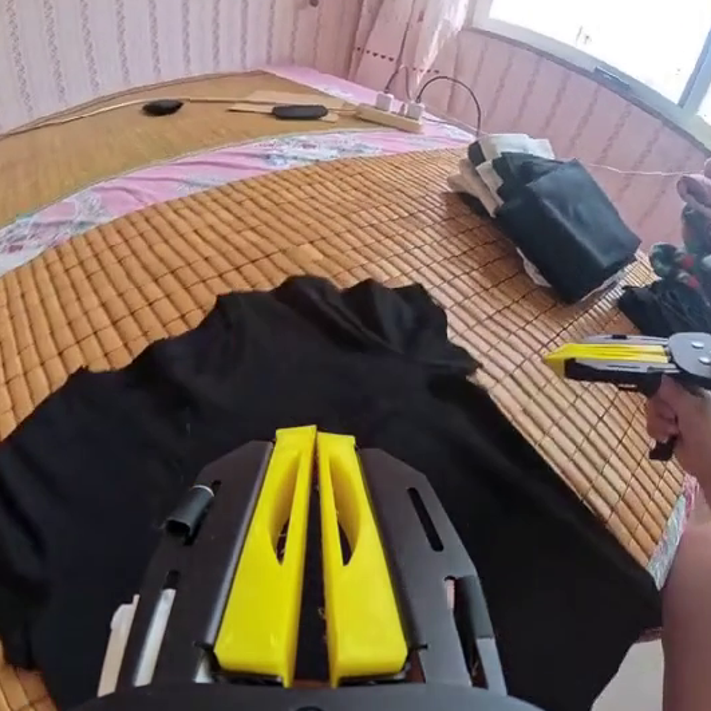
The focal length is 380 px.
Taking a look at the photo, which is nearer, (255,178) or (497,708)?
(497,708)

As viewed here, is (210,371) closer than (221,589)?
No

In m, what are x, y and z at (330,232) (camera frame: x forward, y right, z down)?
(0.503, -0.032, -0.167)

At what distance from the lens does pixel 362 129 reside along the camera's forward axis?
84.9 cm

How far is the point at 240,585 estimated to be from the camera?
0.205ft

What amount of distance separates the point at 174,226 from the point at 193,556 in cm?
49.8

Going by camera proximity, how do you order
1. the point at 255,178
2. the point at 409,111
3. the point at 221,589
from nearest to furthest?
the point at 221,589, the point at 255,178, the point at 409,111

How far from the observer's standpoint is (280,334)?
36.4cm

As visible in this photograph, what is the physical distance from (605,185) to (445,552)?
5.086 ft

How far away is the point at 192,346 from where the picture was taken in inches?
13.08

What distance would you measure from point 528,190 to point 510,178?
0.06 metres

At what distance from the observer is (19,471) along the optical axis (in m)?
0.21

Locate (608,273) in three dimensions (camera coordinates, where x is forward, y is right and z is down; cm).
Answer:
(48.3, 36.6, -13.2)

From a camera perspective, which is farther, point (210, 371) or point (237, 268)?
point (237, 268)

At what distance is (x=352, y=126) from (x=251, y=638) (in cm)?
101.1

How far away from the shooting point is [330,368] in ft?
1.14

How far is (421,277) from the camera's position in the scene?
47.4 cm

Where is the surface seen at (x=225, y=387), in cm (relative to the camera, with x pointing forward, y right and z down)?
(31.3, -11.2, 2.6)

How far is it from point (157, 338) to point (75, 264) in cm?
19.7

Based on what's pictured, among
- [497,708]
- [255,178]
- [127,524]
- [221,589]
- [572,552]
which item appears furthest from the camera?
[255,178]

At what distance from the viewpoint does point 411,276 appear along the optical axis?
47.3 centimetres

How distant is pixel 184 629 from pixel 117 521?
230 millimetres

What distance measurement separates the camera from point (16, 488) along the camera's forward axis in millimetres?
205
